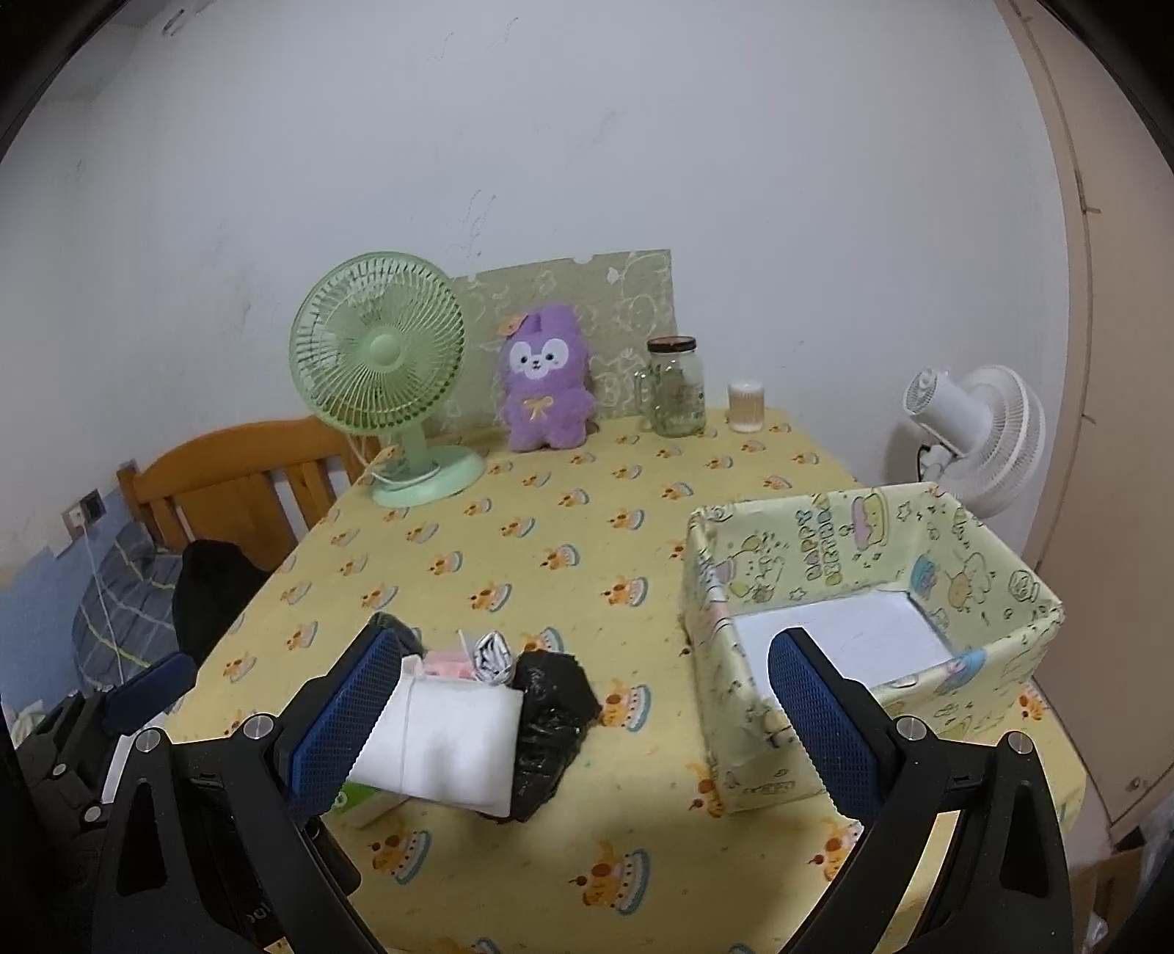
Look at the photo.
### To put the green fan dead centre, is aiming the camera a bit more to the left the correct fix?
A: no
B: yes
B

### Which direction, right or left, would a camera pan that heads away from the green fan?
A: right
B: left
A

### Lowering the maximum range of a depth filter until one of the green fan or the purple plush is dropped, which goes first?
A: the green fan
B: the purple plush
B

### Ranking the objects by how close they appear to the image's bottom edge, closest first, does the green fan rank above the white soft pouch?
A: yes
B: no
B

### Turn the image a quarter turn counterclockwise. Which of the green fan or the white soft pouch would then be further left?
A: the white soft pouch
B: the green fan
B

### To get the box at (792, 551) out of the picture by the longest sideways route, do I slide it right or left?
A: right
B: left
B

